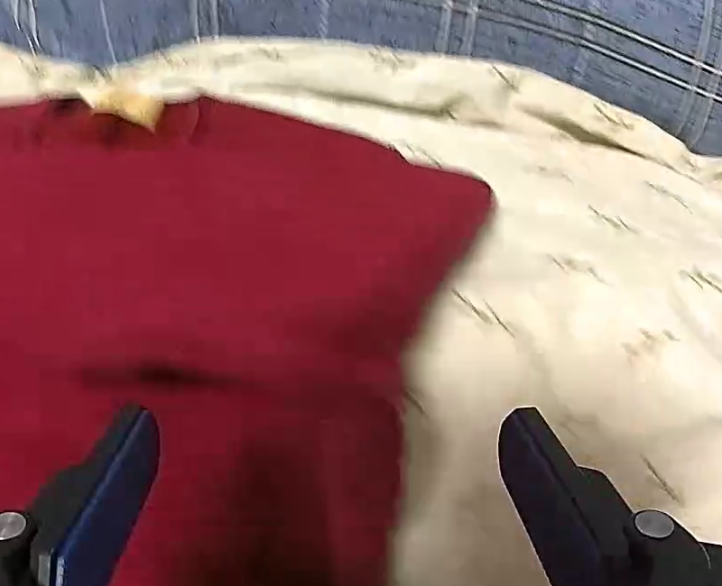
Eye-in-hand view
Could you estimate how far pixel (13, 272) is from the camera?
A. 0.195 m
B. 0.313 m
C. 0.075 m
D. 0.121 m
A.
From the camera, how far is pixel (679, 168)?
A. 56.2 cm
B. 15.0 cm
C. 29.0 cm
C.
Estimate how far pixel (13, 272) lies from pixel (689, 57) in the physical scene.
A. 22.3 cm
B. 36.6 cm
B.
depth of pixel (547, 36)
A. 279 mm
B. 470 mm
A.
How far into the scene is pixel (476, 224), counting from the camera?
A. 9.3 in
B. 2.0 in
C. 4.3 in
A.
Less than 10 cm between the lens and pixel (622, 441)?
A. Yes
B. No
B.
